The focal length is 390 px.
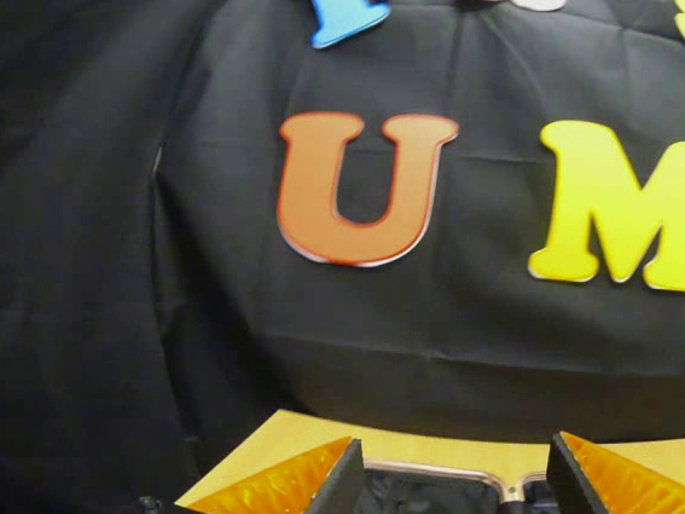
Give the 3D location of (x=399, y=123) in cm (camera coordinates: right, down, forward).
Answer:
(7.8, -24.0, 57.6)

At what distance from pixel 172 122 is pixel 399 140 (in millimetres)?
447

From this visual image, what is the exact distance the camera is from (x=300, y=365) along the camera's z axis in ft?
2.03

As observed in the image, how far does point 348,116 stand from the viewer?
1.985 feet

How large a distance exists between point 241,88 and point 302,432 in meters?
0.69

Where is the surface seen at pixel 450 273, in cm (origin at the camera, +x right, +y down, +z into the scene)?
(15.5, 2.8, 53.7)

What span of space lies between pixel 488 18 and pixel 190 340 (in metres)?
0.85

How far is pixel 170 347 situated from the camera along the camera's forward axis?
2.172ft

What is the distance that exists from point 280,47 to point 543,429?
91.8cm

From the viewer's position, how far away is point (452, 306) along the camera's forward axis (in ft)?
1.75

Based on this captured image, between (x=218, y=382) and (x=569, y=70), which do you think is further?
(x=218, y=382)

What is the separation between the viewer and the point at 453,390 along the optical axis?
53.5 cm

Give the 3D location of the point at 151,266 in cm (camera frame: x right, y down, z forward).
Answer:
(-35.6, 1.4, 64.3)

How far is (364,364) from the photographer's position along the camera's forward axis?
57.9cm

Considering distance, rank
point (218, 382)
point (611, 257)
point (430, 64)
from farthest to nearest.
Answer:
point (218, 382)
point (430, 64)
point (611, 257)

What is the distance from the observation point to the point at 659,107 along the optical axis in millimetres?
426

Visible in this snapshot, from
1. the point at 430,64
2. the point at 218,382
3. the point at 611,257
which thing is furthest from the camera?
the point at 218,382

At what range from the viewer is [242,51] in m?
0.66

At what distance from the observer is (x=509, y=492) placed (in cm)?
32.8

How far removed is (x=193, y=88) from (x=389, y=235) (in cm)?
51.5

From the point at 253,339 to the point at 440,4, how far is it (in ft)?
2.50

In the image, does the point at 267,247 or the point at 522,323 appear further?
the point at 267,247

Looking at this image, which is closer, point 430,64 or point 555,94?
point 555,94
